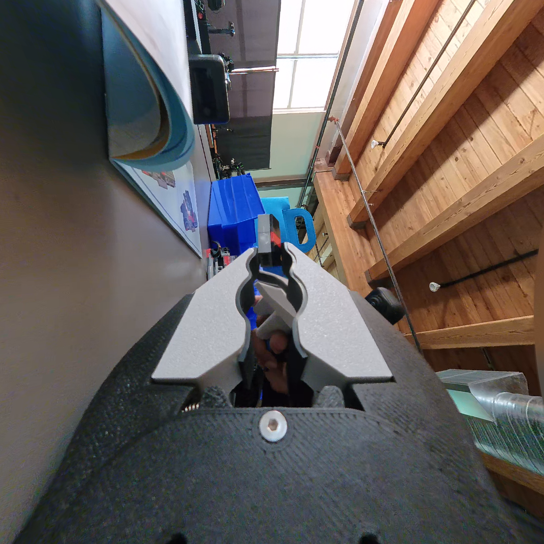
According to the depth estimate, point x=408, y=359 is 7 centimeters from the camera.
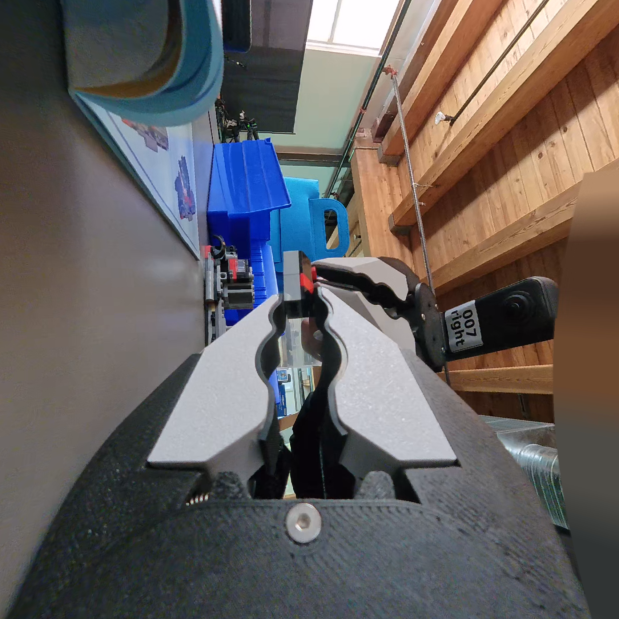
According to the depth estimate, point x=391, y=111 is 459 centimeters from the camera.
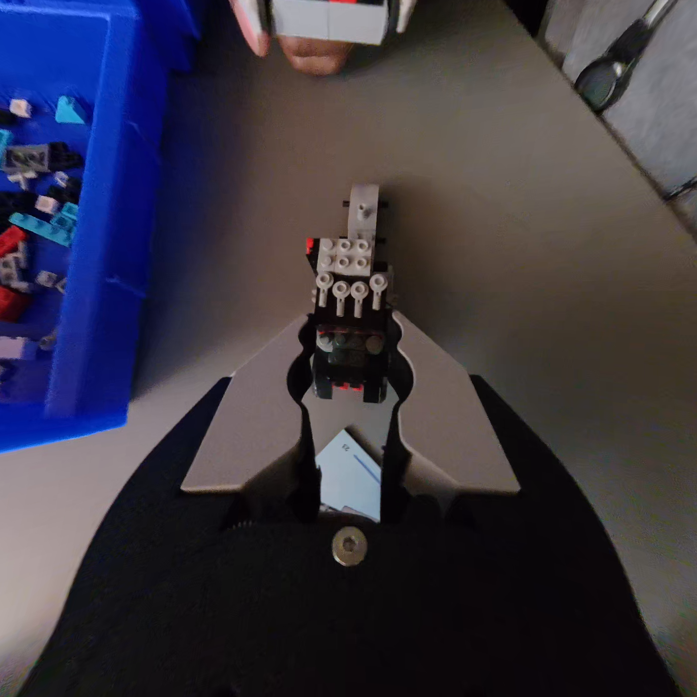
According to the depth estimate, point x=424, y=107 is 21 centimeters from the camera.
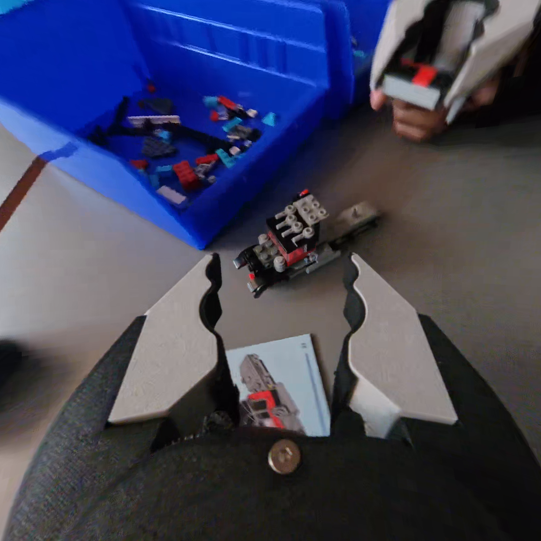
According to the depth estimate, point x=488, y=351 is 17 centimeters from the camera.
